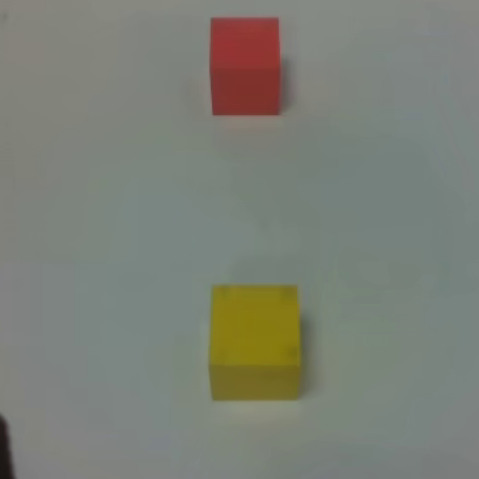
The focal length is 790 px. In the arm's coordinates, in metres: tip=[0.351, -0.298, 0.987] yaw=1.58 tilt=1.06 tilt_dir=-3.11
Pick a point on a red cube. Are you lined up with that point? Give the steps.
Red cube: at (245, 64)
Where the gripper would land if lowered straight down: below the image
Error right in the image ≈ -0.007 m
Error up in the image ≈ 0.296 m
Image right, in the arm's axes = (cos(yaw), sin(yaw)) = (cos(1.58), sin(1.58)) = (-0.009, 1.000)
Image up, in the arm's axes = (-sin(yaw), cos(yaw)) = (-1.000, -0.009)
Move = error right · image right + error up · image up = -0.007 · (-0.009, 1.000) + 0.296 · (-1.000, -0.009) = (-0.296, -0.010) m
Goal = tip + move = (0.351, -0.298) + (-0.296, -0.010) = (0.055, -0.308) m
Length of the move = √((-0.296)² + (-0.010)²) = 0.296 m
Lined up (within 0.02 m)? 0.296 ≥ 0.02, so no
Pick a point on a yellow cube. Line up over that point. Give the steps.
Yellow cube: at (253, 340)
Where the gripper would land if lowered straight down: below the image
Error right in the image ≈ -0.005 m
Error up in the image ≈ 0.128 m
Image right, in the arm's axes = (cos(yaw), sin(yaw)) = (cos(1.58), sin(1.58)) = (-0.009, 1.000)
Image up, in the arm's axes = (-sin(yaw), cos(yaw)) = (-1.000, -0.009)
Move = error right · image right + error up · image up = -0.005 · (-0.009, 1.000) + 0.128 · (-1.000, -0.009) = (-0.128, -0.006) m
Goal = tip + move = (0.351, -0.298) + (-0.128, -0.006) = (0.223, -0.304) m
Length of the move = √((-0.128)² + (-0.006)²) = 0.128 m
Lined up to begin with (within 0.02 m)? 0.128 ≥ 0.02, so no
